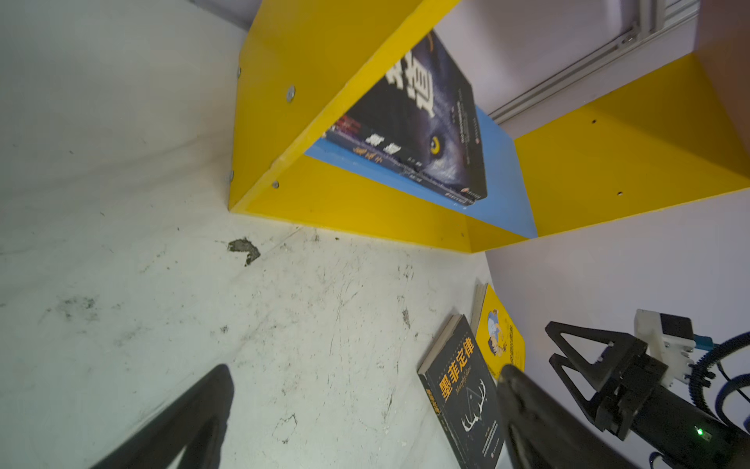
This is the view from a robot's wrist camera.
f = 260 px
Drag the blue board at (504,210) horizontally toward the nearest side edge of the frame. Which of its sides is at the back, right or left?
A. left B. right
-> A
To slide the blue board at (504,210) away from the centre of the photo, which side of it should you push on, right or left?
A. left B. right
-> A
